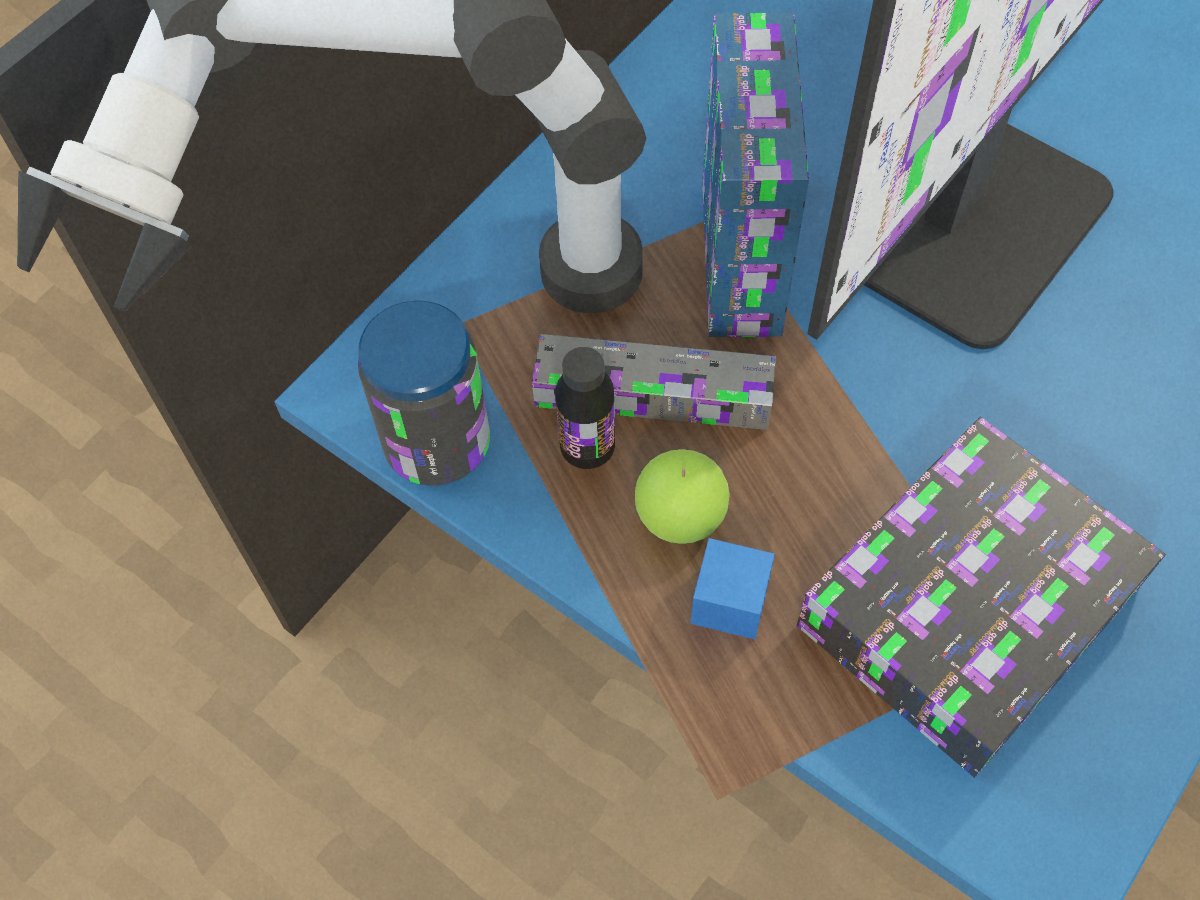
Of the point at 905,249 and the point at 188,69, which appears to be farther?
the point at 905,249

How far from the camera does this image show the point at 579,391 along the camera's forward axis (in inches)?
39.50

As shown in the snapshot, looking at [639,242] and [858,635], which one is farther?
[639,242]

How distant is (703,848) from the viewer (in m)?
1.71

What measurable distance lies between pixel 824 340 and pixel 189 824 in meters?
1.07

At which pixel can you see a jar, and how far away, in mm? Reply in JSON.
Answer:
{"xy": [424, 392], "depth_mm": 969}

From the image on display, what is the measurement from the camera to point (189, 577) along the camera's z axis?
190.3 centimetres

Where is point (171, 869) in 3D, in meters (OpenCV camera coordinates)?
(-0.522, 0.511, 1.714)

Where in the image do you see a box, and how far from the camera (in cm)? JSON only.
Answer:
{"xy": [976, 593], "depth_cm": 97.0}

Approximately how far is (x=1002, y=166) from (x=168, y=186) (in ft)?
2.29

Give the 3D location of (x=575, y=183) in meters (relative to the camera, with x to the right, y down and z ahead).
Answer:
(-0.018, -0.198, 1.043)

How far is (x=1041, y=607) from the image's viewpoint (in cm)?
96.4

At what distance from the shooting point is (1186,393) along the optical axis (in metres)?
1.11

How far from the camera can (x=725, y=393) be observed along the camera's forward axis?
3.535 feet

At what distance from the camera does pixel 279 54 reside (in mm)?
1203

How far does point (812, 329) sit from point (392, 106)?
1.985 feet

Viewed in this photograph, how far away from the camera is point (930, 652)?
95.0 centimetres

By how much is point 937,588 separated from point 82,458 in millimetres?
1411

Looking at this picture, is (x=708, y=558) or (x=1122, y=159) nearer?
(x=708, y=558)
